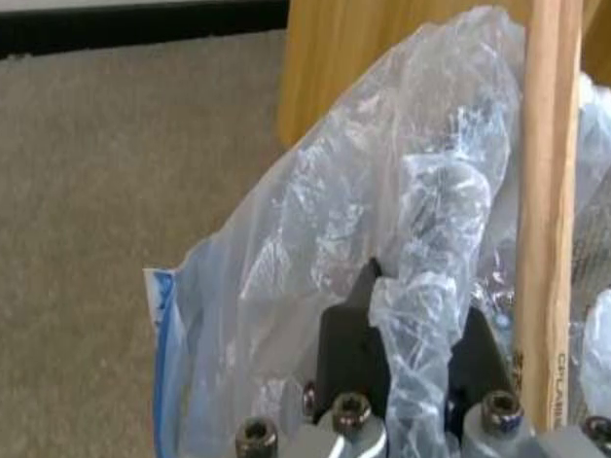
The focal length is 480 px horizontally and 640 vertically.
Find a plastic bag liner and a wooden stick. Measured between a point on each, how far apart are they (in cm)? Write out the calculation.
Plastic bag liner: pixel (402, 179), depth ≈ 13.2 cm
Wooden stick: pixel (548, 375), depth ≈ 13.3 cm
Offset in the image plane ≈ 5.9 cm
Depth offset = 13.3 - 13.2 = 0.1 cm
Distance = √(offset in the image plane² + depth offset²) = √(5.9² + 0.1²) = 5.9 cm
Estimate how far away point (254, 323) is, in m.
0.160
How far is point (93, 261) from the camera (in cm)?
52.6
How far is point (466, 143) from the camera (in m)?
0.134
